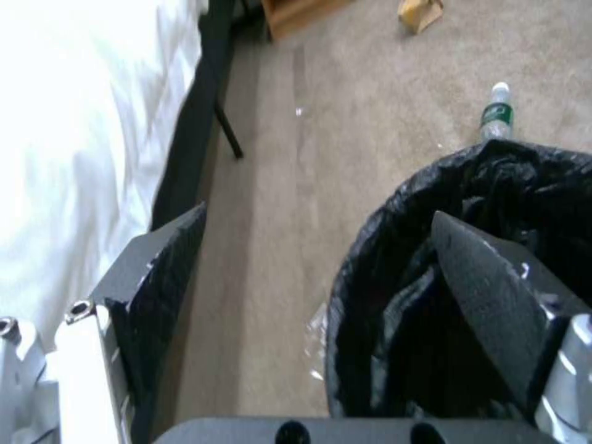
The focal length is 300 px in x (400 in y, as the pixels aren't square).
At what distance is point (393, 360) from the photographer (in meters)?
0.331

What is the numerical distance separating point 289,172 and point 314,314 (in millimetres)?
356

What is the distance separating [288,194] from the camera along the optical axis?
2.633 ft

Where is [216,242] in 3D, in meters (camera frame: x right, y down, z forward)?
(-0.212, 0.043, 0.806)

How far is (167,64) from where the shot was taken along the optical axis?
48.5 cm

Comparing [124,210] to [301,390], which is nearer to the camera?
[124,210]

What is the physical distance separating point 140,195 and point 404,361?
35.2cm

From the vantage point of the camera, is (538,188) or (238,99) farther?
(238,99)

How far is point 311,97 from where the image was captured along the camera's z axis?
1.024 m

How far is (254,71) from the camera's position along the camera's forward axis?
1306 millimetres

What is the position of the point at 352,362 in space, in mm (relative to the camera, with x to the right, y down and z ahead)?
(52, 97, 274)

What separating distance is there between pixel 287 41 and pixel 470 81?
0.823 metres

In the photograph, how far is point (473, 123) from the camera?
70.0cm

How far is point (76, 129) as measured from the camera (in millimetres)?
289

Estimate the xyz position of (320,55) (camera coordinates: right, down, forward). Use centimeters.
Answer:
(9.9, -47.8, 115.9)

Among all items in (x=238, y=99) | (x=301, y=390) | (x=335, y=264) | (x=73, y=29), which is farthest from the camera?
(x=238, y=99)

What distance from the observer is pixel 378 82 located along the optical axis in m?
0.928

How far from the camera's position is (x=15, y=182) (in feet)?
0.737

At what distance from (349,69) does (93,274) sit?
935 millimetres

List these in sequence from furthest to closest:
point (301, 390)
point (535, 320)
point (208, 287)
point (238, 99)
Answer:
1. point (238, 99)
2. point (208, 287)
3. point (301, 390)
4. point (535, 320)

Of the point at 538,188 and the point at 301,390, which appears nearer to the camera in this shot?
the point at 538,188

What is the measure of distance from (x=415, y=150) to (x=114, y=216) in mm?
639

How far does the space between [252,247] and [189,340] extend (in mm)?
213
